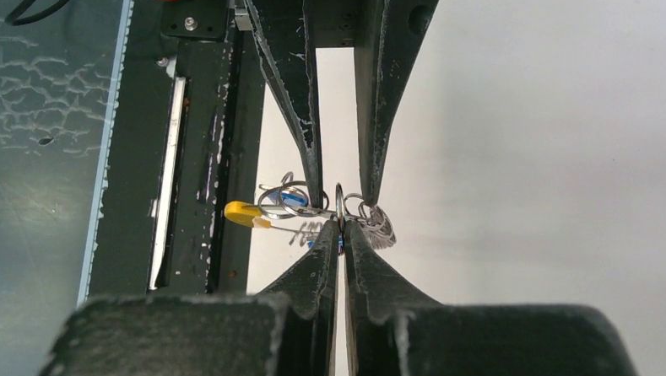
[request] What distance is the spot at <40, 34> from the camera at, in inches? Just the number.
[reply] 16.2
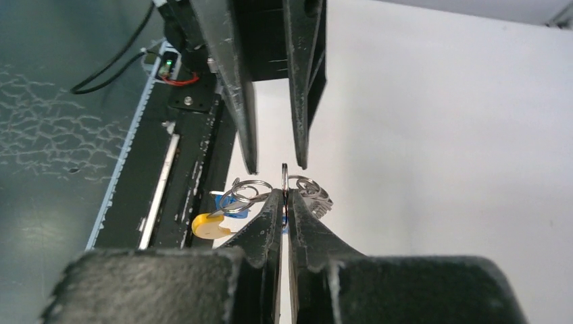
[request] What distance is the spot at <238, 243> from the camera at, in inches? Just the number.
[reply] 3.2
